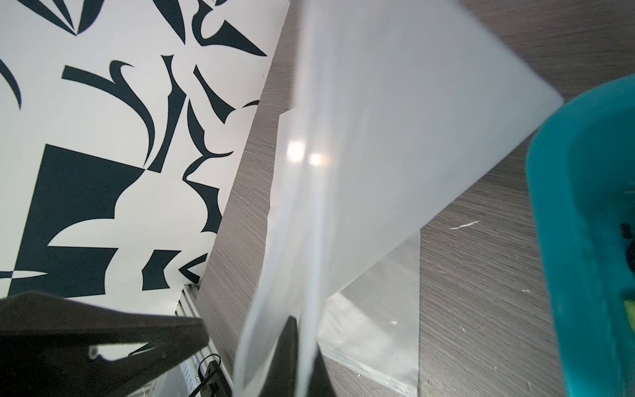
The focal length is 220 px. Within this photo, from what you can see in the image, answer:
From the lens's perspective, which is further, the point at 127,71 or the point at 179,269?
the point at 179,269

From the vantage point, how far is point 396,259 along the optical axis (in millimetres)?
245

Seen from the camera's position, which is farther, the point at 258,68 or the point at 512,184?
the point at 258,68

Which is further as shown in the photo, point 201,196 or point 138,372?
point 201,196

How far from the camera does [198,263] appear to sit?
0.580 metres

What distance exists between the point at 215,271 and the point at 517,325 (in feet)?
1.599

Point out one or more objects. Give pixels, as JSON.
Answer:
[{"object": "bag", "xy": [377, 137]}]

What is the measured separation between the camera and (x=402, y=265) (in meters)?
0.239

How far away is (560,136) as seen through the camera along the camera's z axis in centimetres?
10.5

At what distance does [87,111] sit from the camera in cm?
36.6

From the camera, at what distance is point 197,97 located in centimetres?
46.6

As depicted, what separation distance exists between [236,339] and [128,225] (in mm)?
306

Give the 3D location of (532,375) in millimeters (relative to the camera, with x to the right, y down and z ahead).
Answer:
(170, 122, 166)

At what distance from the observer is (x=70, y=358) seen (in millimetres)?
93

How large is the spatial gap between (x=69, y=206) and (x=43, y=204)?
3.0cm

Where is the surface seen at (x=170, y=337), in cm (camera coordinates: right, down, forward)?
(-6.2, 5.9, 10.2)

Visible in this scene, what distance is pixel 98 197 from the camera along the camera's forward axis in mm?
408

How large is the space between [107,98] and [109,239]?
9.66 inches
